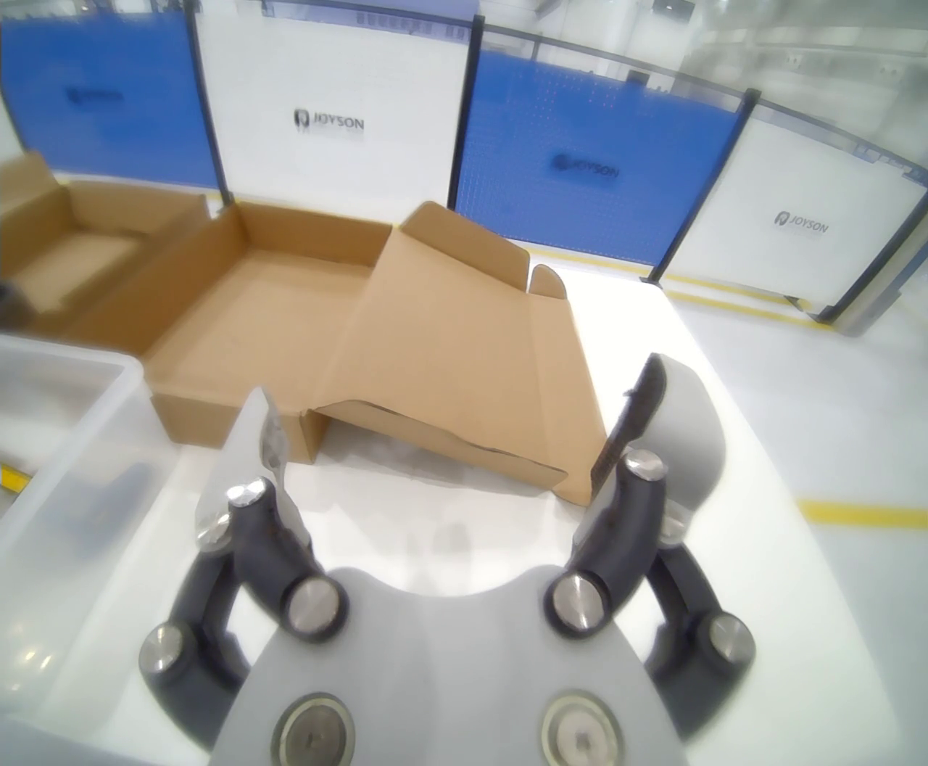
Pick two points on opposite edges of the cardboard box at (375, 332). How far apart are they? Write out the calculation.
Actual size ~ 48.6 cm
Edge pixels: (111, 292), (585, 365)
Size in pixels = sqrt((585 - 111)**2 + (365 - 292)**2) = 480 px
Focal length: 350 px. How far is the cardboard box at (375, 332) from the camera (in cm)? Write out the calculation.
Distance = focal length * actual size / size in pixels = 350 * 48.6 / 480 = 35.4 cm
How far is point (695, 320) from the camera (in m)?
2.291
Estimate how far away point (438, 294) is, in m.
0.401
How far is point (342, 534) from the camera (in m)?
0.251
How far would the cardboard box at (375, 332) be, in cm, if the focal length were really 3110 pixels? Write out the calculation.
Distance = focal length * actual size / size in pixels = 3110 * 48.6 / 480 = 314.9 cm
